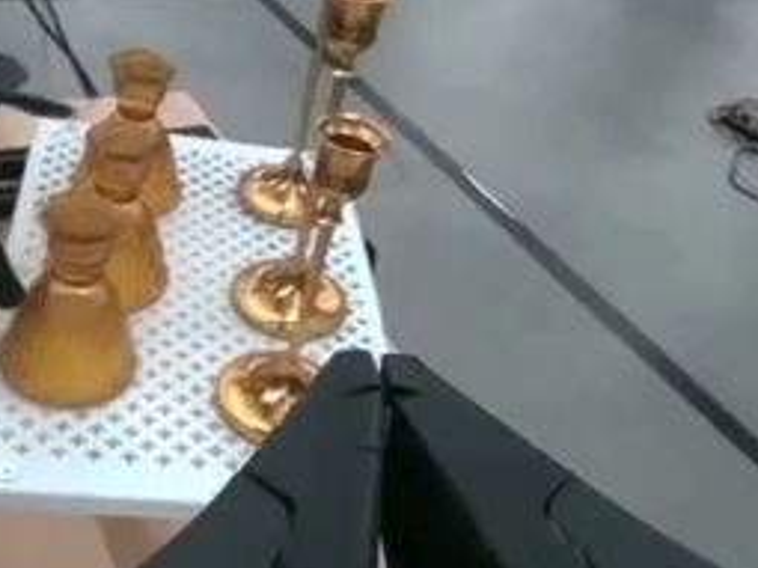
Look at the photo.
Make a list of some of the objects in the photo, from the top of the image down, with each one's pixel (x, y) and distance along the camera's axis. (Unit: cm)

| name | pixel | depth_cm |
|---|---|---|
| gold bell | [141, 78] | 57.0 |
| gold bell | [123, 153] | 49.9 |
| gold candlestick holder | [292, 298] | 54.5 |

